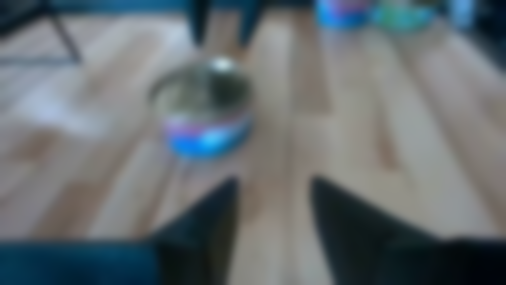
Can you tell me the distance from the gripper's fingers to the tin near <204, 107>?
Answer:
10.8 cm.
